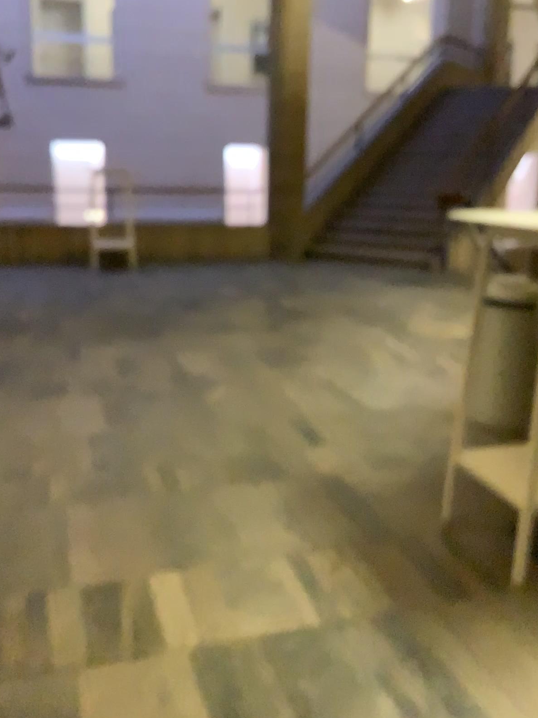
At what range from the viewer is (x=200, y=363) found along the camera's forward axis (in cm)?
493

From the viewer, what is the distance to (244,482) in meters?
3.25

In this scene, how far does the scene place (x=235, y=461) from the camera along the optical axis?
3465 millimetres

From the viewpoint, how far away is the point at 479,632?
2.25m

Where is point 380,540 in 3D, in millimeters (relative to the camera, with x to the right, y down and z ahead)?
(416, 674, 2773)

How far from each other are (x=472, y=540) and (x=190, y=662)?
1209mm

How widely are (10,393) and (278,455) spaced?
1.75 meters

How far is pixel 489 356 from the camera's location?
3743 millimetres

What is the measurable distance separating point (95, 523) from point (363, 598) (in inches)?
42.4

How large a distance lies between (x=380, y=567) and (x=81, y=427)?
1865mm

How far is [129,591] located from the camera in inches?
94.7

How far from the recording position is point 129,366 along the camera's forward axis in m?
4.83

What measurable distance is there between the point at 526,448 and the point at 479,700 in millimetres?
934

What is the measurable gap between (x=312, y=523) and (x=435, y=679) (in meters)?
0.94

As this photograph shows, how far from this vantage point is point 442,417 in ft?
13.5

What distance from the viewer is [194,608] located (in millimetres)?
2330

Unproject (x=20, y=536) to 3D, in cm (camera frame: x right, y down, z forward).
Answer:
(-91, 65, 274)

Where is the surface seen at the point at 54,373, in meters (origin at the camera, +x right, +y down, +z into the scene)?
(-1.36, 0.09, 4.68)
